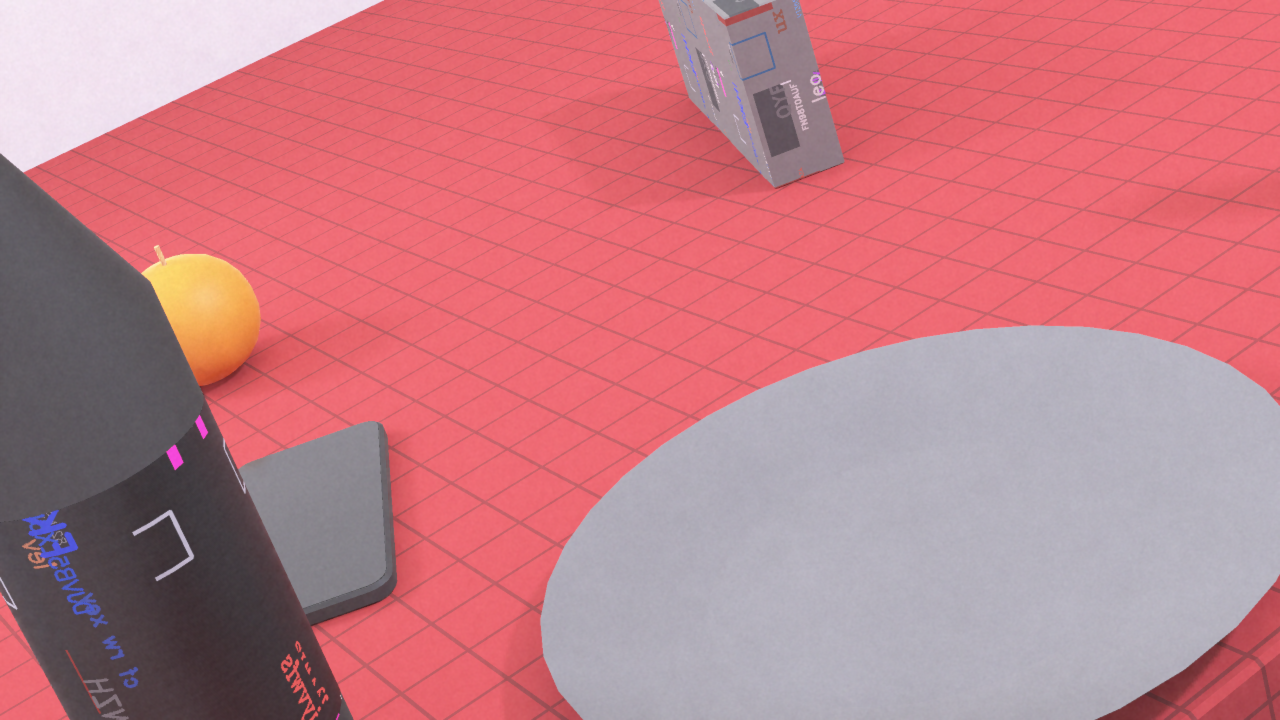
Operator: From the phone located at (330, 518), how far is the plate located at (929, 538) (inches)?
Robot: 10.3 inches
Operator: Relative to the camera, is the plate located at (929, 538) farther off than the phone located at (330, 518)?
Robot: no
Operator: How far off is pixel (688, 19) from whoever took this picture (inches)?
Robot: 40.7 inches
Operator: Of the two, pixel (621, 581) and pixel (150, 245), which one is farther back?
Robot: pixel (150, 245)
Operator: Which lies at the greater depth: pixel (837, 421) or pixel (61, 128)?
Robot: pixel (61, 128)
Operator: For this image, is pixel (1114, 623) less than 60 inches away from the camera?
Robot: yes
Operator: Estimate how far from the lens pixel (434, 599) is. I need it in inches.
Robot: 28.7 inches
